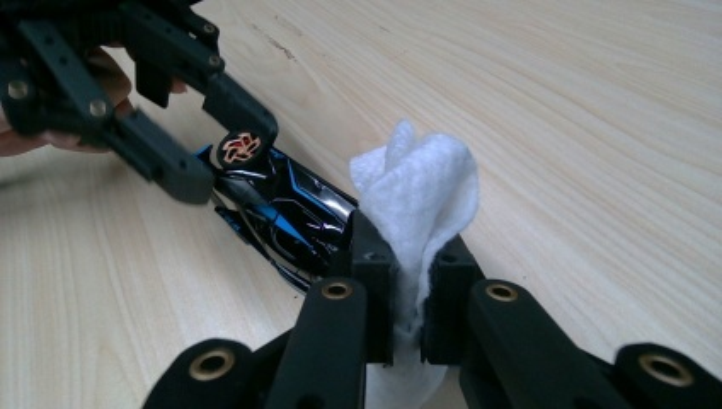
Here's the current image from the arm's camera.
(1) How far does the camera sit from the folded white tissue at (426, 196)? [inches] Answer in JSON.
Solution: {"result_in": 3.5}
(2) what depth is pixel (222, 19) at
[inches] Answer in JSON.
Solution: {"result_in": 15.6}
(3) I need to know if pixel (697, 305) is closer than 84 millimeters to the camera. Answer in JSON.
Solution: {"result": false}
